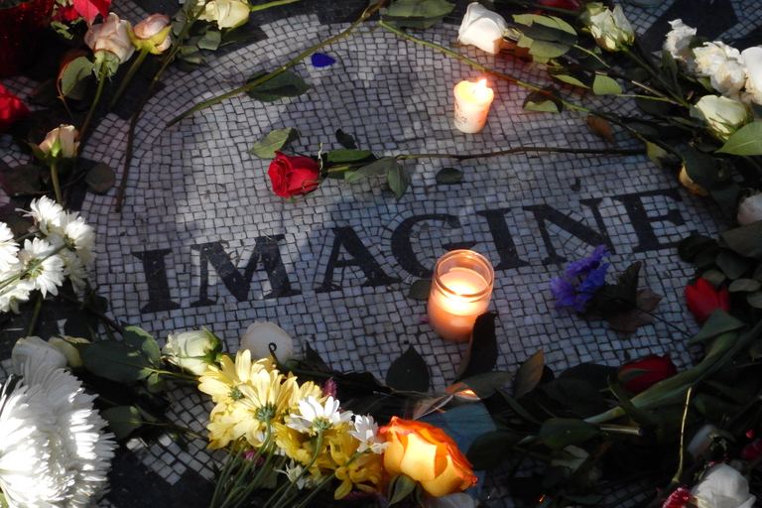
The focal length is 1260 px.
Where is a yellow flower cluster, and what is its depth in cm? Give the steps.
Pixel: (284, 424)
Edge pixels: (204, 372), (381, 483)
Size in pixels = sqrt((381 - 204)^2 + (483 - 372)^2) = 209 px
True size: about 18.9 cm
Depth = focal length * true size / size in pixels = 1260 * 18.9 / 209 = 113.9 cm
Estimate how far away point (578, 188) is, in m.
1.574
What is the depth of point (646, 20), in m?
1.796
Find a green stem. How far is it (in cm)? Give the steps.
Pixel: (94, 100)
Edge pixels: (80, 139), (106, 65)
Size in pixels = sqrt((106 - 80)^2 + (139 - 65)^2) = 78 px
True size: about 9.4 cm
Depth = focal length * true size / size in pixels = 1260 * 9.4 / 78 = 151.8 cm
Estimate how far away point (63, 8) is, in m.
1.573
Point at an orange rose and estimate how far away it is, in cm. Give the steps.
Pixel: (426, 456)
Edge pixels: (381, 428), (470, 486)
Size in pixels = sqrt((470 - 381)^2 + (486 - 428)^2) = 106 px
True size: about 9.4 cm
Depth = focal length * true size / size in pixels = 1260 * 9.4 / 106 = 111.7 cm
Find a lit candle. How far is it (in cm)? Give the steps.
Pixel: (459, 293)
Edge pixels: (446, 338), (470, 251)
Size in pixels = sqrt((470 - 446)^2 + (338 - 251)^2) = 90 px
True size: about 9.9 cm
Depth = focal length * true size / size in pixels = 1260 * 9.9 / 90 = 138.6 cm
